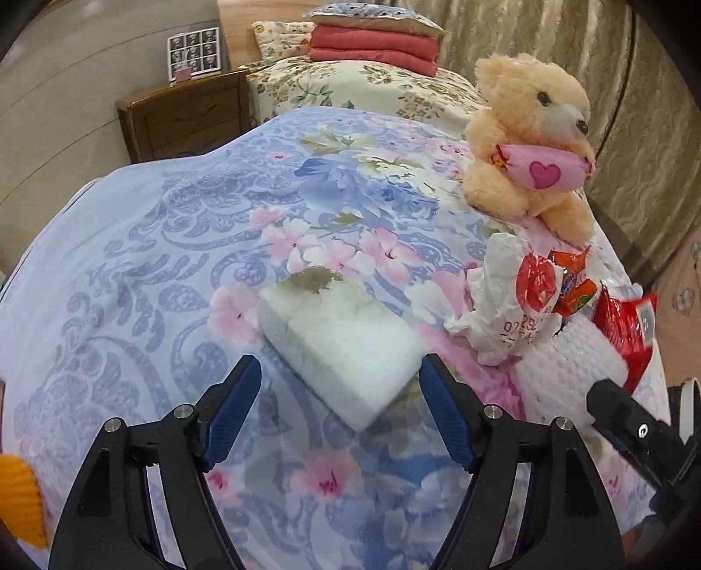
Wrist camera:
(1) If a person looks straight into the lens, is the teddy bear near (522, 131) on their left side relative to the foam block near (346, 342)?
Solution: yes
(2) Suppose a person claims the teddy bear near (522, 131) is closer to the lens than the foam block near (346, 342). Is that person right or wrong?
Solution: wrong
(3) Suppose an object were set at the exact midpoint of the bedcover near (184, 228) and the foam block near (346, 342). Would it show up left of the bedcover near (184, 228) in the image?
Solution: no
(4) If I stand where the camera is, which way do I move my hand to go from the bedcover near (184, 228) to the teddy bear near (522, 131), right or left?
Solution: right
